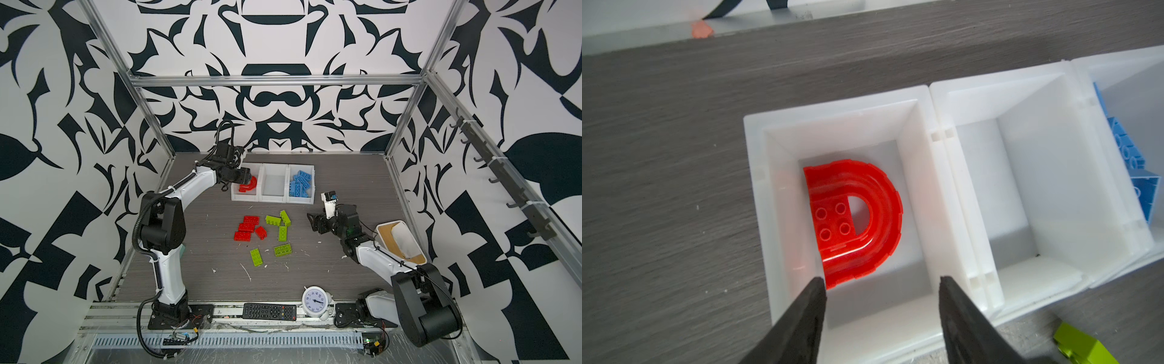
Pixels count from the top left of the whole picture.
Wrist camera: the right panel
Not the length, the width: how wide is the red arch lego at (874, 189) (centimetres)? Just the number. 7.6
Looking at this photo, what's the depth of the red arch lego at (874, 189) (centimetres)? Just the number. 18.5
